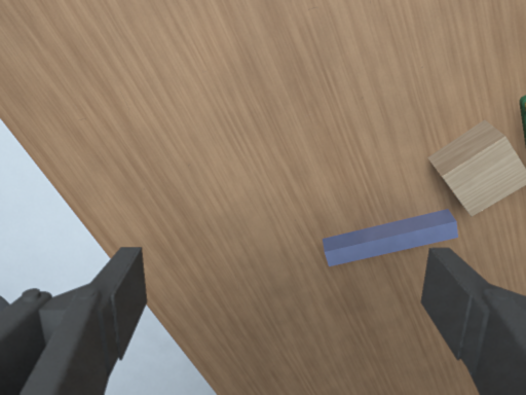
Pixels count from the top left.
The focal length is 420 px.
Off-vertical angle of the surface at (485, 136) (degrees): 0
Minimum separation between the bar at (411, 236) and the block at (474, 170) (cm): 1
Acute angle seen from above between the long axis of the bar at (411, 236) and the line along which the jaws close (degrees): 18
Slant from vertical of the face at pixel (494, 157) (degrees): 90
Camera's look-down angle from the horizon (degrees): 60
